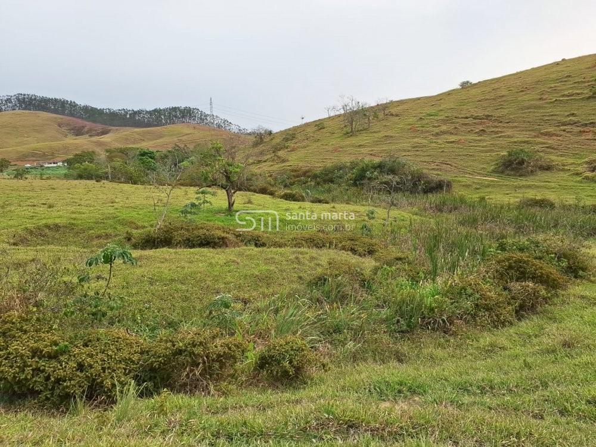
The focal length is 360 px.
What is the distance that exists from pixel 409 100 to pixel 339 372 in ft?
226

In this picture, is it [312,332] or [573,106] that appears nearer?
[312,332]

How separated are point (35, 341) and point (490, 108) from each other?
5411 cm

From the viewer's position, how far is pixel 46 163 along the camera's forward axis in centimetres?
5706

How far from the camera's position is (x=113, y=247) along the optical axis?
5246mm

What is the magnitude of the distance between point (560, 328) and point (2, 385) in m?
7.19

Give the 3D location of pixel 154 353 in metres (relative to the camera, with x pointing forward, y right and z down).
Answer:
(4.07, -1.62, 1.46)

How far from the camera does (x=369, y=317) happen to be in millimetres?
6227

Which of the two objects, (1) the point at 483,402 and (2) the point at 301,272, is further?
(2) the point at 301,272

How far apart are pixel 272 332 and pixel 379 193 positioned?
2131cm

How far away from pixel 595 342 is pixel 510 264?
10.0 ft

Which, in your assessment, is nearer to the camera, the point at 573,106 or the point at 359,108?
the point at 573,106

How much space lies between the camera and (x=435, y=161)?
33500 millimetres

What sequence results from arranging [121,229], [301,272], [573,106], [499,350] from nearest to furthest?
[499,350] < [301,272] < [121,229] < [573,106]

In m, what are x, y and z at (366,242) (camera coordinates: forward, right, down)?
(11.09, 2.10, 0.58)

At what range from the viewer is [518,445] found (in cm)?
274

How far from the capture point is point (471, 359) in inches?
194

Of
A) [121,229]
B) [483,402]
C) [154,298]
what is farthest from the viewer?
[121,229]

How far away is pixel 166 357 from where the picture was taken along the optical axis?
401cm

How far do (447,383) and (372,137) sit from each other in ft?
151

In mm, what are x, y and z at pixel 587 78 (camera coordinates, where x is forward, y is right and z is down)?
(45938, 36956, -18497)

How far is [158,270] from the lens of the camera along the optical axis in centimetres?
758

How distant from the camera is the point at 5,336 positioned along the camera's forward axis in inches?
162
